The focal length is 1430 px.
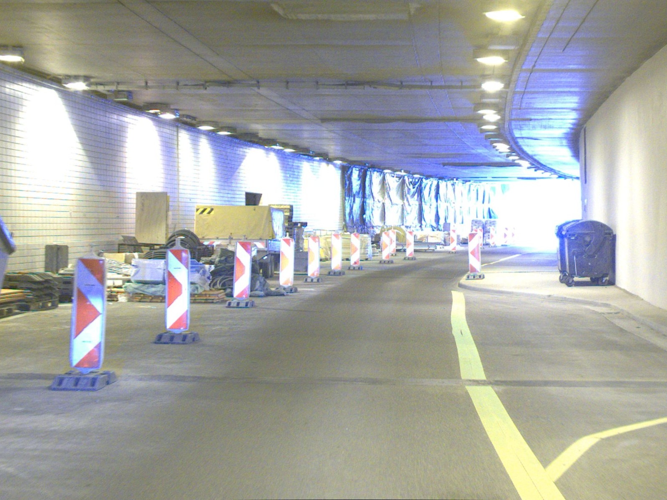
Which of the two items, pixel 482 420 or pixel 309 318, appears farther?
pixel 309 318

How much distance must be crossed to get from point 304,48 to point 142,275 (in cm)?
822

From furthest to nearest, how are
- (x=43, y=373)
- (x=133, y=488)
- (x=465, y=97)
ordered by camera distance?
1. (x=465, y=97)
2. (x=43, y=373)
3. (x=133, y=488)

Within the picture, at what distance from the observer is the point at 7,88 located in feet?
85.1

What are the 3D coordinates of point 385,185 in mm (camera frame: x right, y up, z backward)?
(2793, 3473, -76925)

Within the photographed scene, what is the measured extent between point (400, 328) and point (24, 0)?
7.08 m

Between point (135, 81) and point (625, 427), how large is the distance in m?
20.7

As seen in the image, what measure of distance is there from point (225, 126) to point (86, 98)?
36.2 ft

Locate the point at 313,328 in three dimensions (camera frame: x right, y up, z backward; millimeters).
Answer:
(-285, -1115, -20475)

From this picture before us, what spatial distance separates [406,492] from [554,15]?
11661 millimetres

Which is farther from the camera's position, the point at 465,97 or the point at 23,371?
the point at 465,97

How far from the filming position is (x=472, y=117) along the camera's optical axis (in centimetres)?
3987

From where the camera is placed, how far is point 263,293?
29.2 metres

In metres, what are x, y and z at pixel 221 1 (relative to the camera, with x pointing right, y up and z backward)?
(-1.49, 3.28, -18.94)

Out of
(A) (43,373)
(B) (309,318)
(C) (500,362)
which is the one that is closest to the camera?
(A) (43,373)

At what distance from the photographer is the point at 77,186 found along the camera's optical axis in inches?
1199

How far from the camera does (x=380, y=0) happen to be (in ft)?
60.7

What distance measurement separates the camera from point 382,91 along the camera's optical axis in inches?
1268

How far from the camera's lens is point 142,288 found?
26.9m

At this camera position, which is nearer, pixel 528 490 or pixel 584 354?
pixel 528 490

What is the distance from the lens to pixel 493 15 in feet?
60.7

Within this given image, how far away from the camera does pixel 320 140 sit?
51615mm

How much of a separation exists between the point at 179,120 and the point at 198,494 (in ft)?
106
